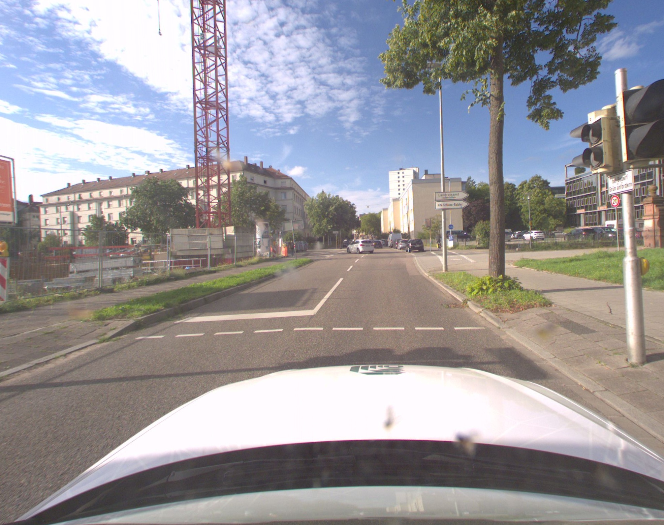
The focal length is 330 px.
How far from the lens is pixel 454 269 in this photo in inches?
529

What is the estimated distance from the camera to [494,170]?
702 centimetres

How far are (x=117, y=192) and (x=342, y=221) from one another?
56.3m

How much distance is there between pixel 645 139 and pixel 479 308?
4.24 m

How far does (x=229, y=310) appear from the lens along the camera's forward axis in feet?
27.5

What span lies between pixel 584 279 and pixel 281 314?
8538 mm

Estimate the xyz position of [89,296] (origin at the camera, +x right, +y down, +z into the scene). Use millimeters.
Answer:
(-7265, 976, 11075)

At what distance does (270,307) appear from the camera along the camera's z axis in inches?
331

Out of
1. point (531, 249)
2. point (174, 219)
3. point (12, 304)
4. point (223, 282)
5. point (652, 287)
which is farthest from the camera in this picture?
point (174, 219)

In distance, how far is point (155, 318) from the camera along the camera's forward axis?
7821 mm

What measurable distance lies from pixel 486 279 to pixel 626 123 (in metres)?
4.89

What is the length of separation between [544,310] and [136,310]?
8.52 metres

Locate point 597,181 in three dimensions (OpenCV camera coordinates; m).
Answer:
(54.36, -16.12, 59.52)

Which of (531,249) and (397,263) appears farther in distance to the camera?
(531,249)

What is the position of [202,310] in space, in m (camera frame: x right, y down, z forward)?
(-3.23, 1.18, 8.94)

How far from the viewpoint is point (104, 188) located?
84.6m

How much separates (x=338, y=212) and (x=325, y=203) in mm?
3159

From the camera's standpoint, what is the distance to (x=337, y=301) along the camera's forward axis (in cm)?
837

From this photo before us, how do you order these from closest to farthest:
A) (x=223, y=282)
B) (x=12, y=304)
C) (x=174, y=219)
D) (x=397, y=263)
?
(x=12, y=304), (x=223, y=282), (x=397, y=263), (x=174, y=219)

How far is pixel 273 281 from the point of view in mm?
14377

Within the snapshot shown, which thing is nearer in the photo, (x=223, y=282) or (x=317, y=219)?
(x=223, y=282)

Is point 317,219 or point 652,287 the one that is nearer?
point 652,287

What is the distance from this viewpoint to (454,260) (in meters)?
19.0
